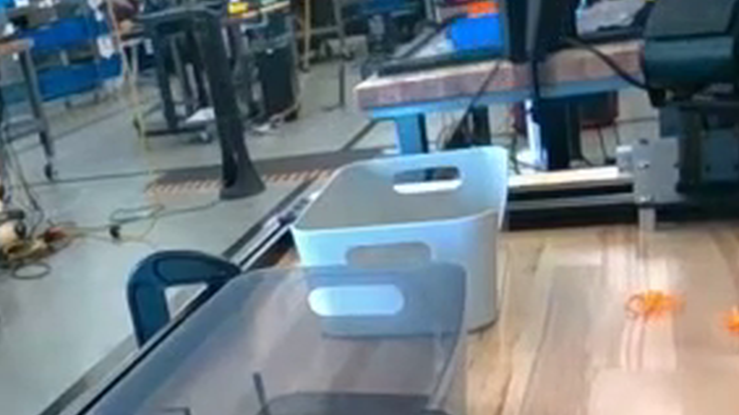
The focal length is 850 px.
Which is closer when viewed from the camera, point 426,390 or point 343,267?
point 426,390

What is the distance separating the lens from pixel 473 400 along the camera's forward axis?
49.0 centimetres

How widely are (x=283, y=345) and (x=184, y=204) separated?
4101mm

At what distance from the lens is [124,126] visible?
5.64 m

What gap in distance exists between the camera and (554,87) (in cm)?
170.8

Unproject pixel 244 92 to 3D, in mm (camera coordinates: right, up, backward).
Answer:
(-809, 722, -5418)

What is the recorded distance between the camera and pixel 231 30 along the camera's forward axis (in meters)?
5.05

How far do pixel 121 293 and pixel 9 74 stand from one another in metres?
2.55

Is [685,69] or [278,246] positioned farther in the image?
[278,246]

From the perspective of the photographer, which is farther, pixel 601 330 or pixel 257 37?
pixel 257 37

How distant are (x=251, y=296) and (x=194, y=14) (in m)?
4.31

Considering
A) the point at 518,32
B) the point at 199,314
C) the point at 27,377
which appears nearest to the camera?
the point at 199,314

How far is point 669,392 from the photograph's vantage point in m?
0.47

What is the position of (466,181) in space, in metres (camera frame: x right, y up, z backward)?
(0.076, 0.020, -0.727)

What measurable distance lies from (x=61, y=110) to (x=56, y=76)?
15.05 inches

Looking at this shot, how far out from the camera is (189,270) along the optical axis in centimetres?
68.0

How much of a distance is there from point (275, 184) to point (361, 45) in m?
1.50

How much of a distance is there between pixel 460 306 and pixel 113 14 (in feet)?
16.23

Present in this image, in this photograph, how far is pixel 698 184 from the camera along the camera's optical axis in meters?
0.72

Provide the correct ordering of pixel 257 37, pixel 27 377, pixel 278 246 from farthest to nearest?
1. pixel 257 37
2. pixel 27 377
3. pixel 278 246

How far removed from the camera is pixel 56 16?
5023mm

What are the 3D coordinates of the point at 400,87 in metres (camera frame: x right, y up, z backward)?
(0.055, 0.242, -1.809)

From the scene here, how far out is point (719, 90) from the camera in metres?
0.69
